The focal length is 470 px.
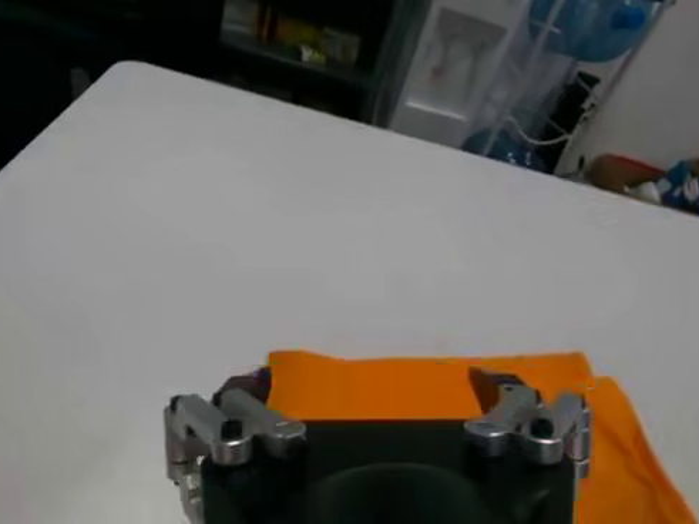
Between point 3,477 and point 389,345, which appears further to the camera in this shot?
point 389,345

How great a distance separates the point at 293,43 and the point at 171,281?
5.303 ft

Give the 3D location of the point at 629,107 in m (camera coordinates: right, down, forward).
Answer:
(1.251, -0.687, 2.074)

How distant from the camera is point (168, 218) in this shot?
379 millimetres

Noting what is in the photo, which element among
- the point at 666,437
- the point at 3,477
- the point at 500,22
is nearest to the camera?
the point at 3,477

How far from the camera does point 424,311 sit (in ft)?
1.26

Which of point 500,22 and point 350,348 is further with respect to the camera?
point 500,22

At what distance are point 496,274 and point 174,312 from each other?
0.29 metres

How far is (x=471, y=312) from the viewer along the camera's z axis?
15.75 inches

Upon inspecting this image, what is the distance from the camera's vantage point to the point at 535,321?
16.33 inches

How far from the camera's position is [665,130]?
2.15 meters

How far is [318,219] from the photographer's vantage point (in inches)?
17.08

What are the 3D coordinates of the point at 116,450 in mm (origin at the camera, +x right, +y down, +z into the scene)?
(-121, 98, 240)

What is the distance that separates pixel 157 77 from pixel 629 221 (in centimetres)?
63.4

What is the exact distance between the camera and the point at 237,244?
0.38 metres

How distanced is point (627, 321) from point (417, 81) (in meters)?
1.33

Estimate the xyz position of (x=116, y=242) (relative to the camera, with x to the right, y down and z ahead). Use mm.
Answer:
(-173, -14, 345)

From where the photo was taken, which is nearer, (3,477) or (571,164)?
(3,477)

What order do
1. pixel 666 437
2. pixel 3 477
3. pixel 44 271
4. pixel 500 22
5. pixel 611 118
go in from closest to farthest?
pixel 3 477
pixel 44 271
pixel 666 437
pixel 500 22
pixel 611 118

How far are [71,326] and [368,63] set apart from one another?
171.1 cm

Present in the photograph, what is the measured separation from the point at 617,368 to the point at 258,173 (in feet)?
1.22

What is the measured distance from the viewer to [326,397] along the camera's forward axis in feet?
0.97

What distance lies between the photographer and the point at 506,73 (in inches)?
67.62
